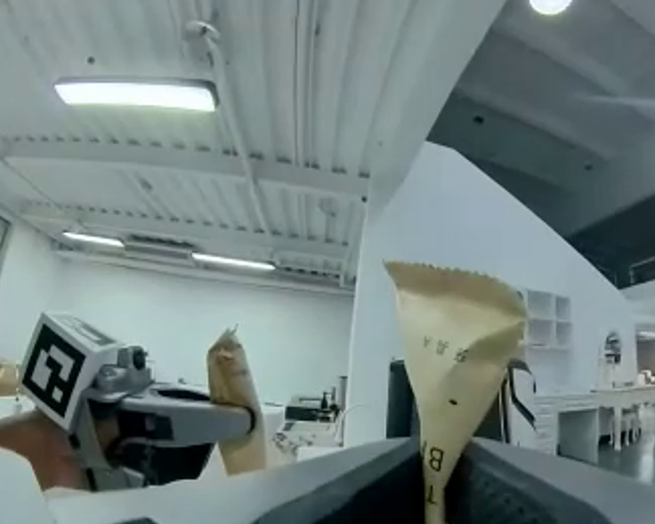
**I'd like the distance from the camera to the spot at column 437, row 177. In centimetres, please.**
326.0

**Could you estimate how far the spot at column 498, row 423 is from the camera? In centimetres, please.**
130.7

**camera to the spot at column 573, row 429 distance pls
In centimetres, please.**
224.0

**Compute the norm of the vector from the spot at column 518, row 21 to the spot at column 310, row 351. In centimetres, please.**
648.0

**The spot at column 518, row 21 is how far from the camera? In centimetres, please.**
353.1

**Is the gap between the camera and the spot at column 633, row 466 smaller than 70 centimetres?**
no

